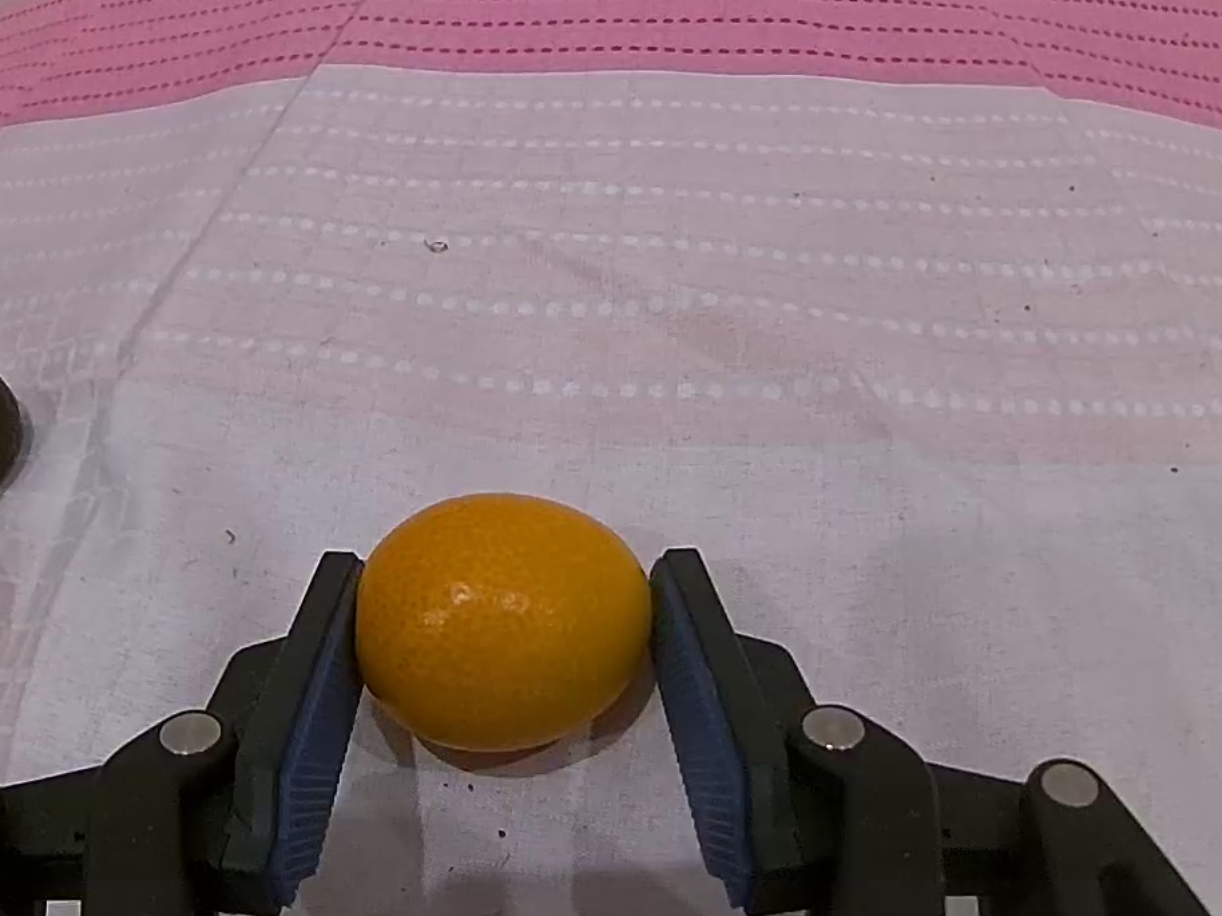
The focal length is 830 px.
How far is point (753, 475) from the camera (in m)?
0.14
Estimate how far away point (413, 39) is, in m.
0.26
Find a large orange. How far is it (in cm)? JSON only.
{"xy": [499, 621], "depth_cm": 9.8}
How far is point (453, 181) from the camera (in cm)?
20.3
